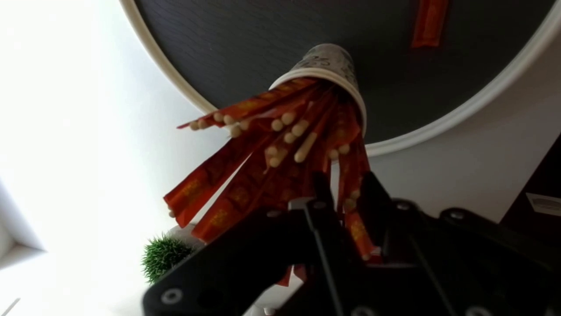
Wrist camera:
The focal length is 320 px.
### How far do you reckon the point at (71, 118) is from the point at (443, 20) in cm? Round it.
54 centimeters

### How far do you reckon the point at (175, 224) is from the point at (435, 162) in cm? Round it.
46 centimeters

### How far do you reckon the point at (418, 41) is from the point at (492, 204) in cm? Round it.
26 centimeters

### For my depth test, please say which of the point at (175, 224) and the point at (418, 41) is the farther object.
The point at (175, 224)

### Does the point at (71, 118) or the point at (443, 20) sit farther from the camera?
The point at (71, 118)

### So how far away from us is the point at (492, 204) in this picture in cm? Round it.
44 centimeters

